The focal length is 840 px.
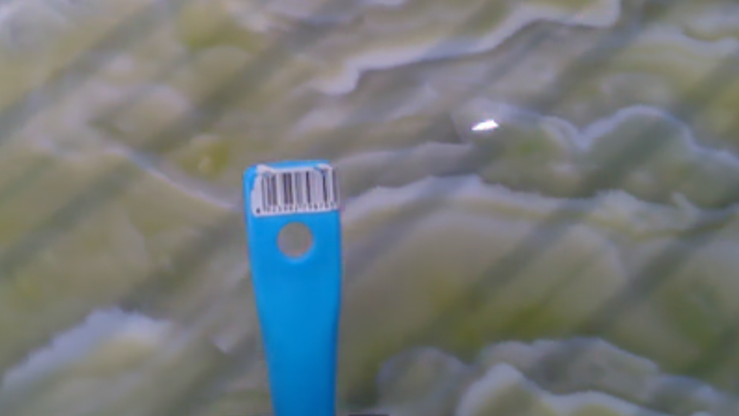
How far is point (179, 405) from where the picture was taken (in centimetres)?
29.6

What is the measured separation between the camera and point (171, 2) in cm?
30.8

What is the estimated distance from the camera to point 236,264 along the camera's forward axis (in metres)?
0.305

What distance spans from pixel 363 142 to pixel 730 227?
15.3cm

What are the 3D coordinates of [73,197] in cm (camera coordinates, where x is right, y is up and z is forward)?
(-10.6, 0.4, 29.5)

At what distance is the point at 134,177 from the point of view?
0.300 meters

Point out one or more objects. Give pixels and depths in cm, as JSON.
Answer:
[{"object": "brush", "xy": [290, 301], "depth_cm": 14.7}]

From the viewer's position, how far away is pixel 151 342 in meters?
0.296

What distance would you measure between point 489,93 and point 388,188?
0.182 feet

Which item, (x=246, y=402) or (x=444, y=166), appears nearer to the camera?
(x=246, y=402)

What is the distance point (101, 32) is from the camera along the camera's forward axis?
0.990ft

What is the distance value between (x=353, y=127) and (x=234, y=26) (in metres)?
0.058

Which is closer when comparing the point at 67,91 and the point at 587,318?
the point at 67,91

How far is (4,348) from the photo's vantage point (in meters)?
0.286

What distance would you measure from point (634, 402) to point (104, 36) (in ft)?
0.798

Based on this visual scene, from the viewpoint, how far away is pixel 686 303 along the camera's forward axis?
340mm

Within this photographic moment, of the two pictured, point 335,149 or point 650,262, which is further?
point 650,262

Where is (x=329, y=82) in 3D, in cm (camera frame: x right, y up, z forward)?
(-1.5, 4.8, 31.8)
